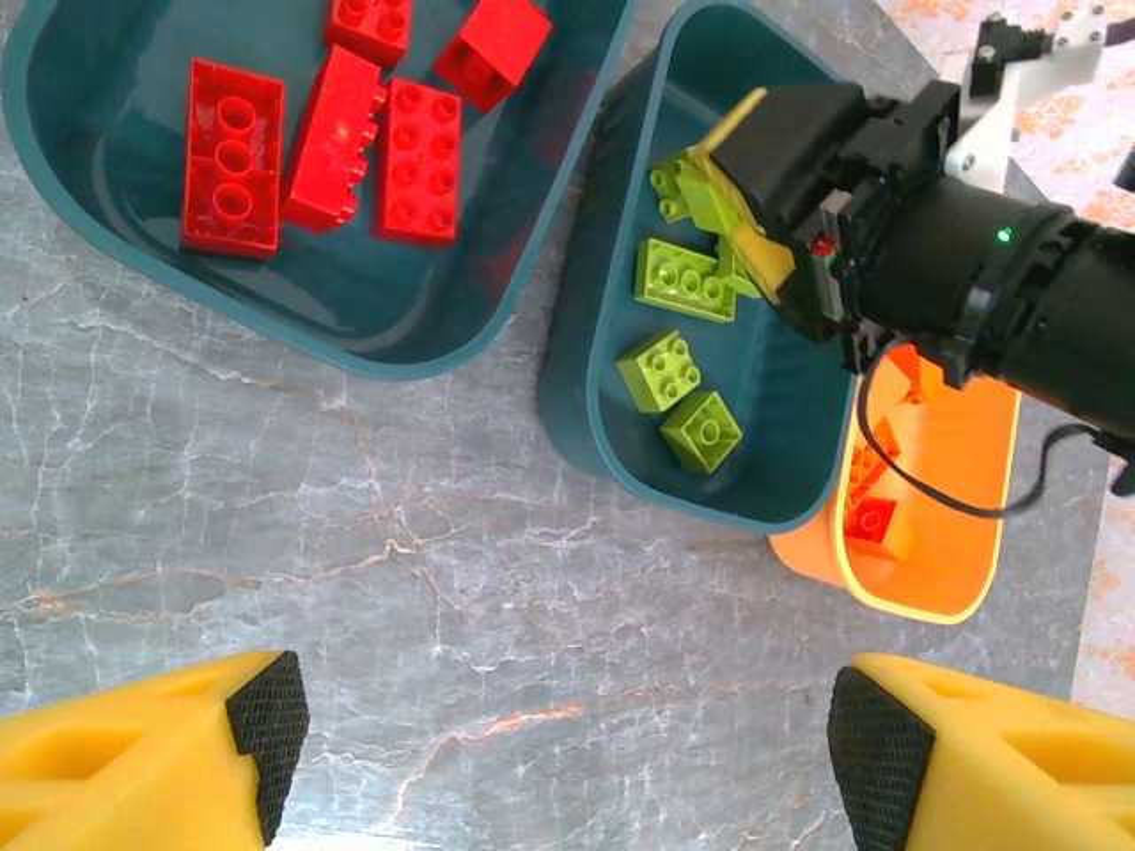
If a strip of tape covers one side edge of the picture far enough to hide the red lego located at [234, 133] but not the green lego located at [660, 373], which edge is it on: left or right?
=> left
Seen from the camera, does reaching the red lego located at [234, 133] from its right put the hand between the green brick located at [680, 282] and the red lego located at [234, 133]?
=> yes
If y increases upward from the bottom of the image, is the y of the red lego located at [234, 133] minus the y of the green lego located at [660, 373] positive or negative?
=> positive
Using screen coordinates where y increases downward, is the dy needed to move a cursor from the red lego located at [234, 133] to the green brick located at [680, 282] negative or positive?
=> positive
